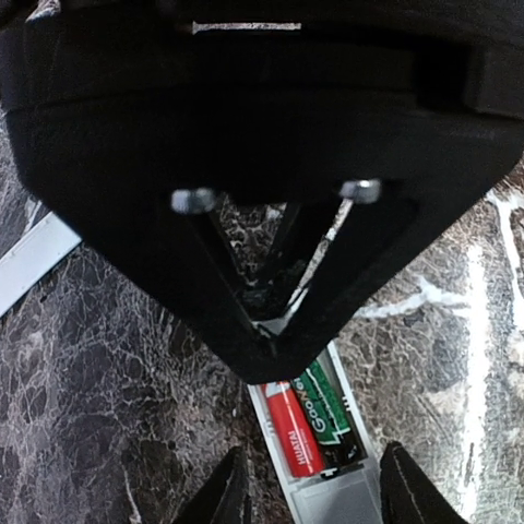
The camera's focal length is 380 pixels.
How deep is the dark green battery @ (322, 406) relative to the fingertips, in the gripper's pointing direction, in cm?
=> about 1.4 cm
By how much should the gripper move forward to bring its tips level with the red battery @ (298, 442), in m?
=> about 0.007 m
